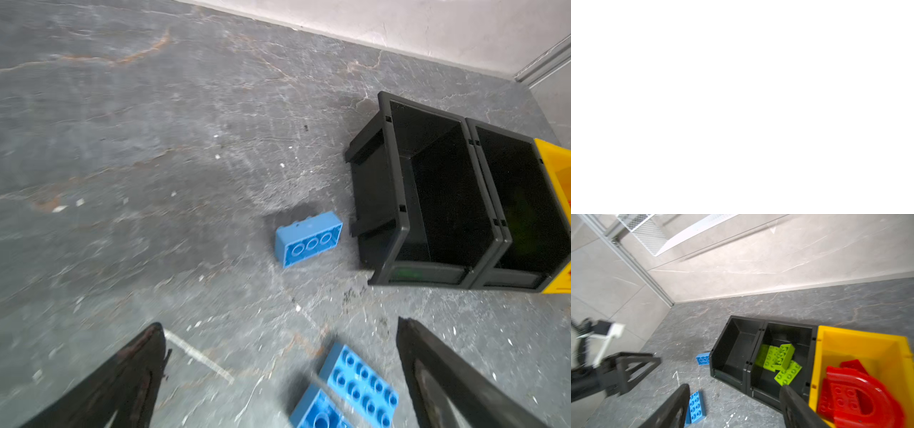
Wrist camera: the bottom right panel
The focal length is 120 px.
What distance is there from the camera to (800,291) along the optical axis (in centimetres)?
44.9

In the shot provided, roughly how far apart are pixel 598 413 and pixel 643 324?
1.383 feet

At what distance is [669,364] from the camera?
48.7 cm

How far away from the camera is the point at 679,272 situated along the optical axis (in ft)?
2.119

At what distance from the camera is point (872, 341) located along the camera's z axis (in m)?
0.216

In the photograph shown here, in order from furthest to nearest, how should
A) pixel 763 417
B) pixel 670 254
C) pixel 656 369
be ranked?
pixel 670 254 > pixel 656 369 > pixel 763 417

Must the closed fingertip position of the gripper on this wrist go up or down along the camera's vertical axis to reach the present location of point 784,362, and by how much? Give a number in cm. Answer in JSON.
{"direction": "down", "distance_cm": 4.1}

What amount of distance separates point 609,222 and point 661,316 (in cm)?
49.4

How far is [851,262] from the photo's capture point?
1.223 feet

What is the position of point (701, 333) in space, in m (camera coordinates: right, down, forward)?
(-0.149, 0.050, 0.528)

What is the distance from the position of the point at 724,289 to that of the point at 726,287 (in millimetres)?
16

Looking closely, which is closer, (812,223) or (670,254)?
(812,223)

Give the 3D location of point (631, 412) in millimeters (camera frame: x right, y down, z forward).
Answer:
(-368, 303, 423)

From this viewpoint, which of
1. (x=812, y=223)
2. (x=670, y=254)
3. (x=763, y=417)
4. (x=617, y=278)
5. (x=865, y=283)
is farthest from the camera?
(x=617, y=278)

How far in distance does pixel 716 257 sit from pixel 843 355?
0.520 metres

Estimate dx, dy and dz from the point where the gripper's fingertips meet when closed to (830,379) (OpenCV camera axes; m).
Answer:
(0.169, 0.045, 0.115)

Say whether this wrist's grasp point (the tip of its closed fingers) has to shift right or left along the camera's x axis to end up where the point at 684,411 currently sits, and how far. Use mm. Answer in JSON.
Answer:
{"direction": "left", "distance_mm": 34}

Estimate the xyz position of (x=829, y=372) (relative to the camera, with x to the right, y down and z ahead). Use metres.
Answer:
(0.171, 0.086, 0.216)

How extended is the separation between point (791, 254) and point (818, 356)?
33.8 cm

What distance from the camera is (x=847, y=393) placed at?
0.615ft

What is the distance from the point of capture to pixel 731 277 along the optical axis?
557mm

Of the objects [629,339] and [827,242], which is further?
[629,339]

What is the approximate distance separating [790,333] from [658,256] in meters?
0.708

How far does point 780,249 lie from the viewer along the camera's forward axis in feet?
1.348

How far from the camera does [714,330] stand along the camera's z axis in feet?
1.650

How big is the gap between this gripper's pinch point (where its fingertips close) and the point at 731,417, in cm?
26.2

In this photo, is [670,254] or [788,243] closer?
[788,243]
